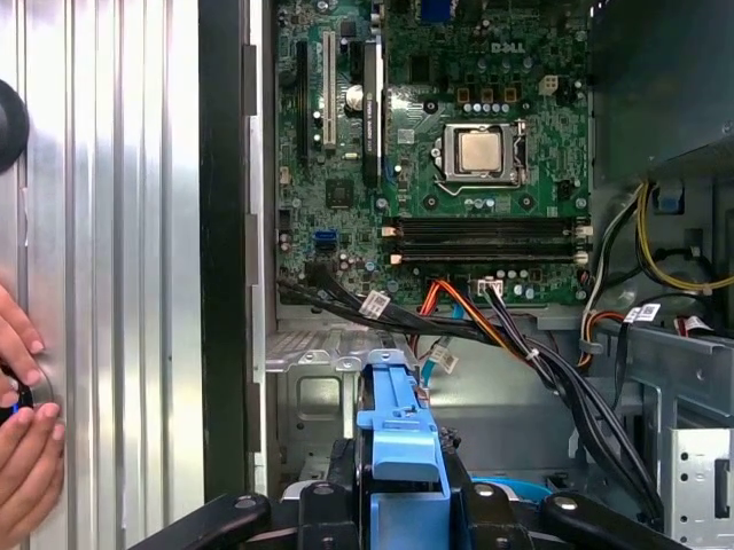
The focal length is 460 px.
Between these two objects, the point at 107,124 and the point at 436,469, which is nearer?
the point at 436,469

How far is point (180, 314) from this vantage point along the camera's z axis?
373 mm

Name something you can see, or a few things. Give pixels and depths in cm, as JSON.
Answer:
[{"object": "blue rail", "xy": [396, 433], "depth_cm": 12.7}]

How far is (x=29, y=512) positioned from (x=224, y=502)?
0.364 metres

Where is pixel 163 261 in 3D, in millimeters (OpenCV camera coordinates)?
(-168, -15, 372)

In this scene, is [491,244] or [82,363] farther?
[82,363]

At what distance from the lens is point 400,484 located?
11.7cm

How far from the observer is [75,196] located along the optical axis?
0.371 metres

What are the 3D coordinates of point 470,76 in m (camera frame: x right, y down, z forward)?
(0.080, -0.159, 0.350)

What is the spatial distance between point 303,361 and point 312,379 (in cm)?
16.3

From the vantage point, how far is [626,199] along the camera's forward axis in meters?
0.364

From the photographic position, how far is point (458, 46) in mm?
352

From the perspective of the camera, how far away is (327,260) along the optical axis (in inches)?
13.86

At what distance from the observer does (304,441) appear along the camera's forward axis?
370 millimetres

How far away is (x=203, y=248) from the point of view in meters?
0.197

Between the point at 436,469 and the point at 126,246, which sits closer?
the point at 436,469

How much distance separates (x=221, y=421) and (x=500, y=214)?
25.6 centimetres

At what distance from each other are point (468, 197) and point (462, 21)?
0.138 m
